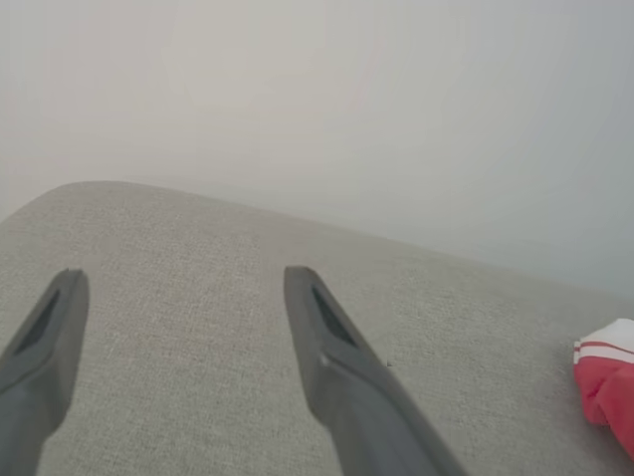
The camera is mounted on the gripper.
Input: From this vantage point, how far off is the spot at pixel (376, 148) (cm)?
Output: roughly 61.8 centimetres
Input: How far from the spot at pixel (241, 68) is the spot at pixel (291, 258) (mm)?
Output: roughly 282 millimetres
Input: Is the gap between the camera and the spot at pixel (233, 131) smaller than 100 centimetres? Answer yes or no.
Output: yes
